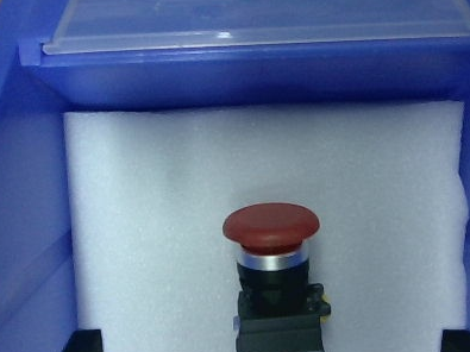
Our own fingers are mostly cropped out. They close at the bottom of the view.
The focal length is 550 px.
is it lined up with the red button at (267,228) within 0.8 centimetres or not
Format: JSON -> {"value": false}
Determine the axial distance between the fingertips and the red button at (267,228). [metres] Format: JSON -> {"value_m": 0.050}
